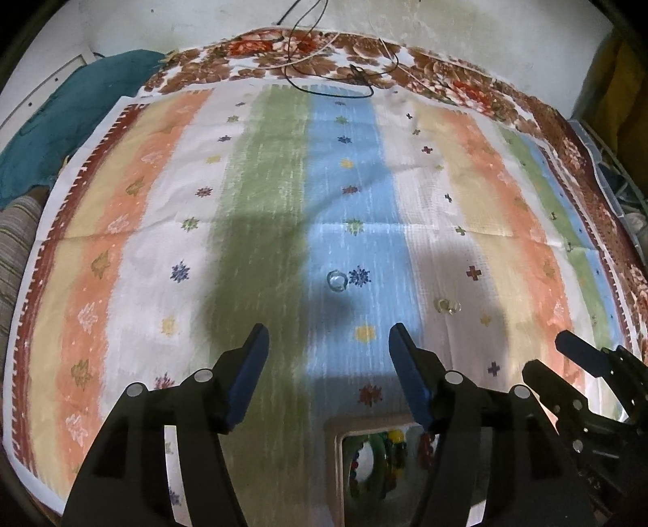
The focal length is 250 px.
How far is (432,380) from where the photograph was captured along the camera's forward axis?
75mm

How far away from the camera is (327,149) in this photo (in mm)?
335

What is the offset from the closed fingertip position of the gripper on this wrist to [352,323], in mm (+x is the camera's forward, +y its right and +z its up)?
(97, 23, -18)

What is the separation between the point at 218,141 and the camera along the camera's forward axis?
0.325m

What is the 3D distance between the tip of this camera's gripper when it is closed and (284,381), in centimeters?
9.6

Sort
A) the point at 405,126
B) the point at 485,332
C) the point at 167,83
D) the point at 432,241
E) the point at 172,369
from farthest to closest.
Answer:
the point at 167,83 → the point at 405,126 → the point at 432,241 → the point at 485,332 → the point at 172,369

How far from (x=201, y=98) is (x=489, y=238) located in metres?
0.601

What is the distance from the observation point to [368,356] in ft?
0.704

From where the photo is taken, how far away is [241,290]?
22.8cm

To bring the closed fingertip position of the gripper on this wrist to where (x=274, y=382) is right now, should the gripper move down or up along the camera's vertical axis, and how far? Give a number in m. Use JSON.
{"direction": "down", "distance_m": 0.063}

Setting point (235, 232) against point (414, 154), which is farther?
point (414, 154)

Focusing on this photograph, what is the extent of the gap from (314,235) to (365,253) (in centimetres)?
5.8

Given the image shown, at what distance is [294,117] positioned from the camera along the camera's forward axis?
370 mm

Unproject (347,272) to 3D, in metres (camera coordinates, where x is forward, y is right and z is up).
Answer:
(0.251, 0.019, -0.005)

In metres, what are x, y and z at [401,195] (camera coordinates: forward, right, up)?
(0.304, 0.095, 0.093)

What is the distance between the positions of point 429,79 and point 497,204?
0.475 meters

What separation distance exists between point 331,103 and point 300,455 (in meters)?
0.529

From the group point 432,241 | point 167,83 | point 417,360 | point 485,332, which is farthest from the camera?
point 167,83

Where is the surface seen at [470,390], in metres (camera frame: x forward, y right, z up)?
(0.067, 0.048, -0.042)

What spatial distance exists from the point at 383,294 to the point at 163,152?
395 millimetres

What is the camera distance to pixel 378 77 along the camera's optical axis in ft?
1.615

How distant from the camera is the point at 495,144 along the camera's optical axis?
43.8cm

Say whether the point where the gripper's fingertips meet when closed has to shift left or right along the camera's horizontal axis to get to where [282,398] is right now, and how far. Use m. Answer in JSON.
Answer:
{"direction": "left", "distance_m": 0.038}

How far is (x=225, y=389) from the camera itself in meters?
0.071

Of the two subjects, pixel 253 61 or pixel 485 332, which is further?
pixel 253 61

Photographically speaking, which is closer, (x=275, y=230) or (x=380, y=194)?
(x=275, y=230)
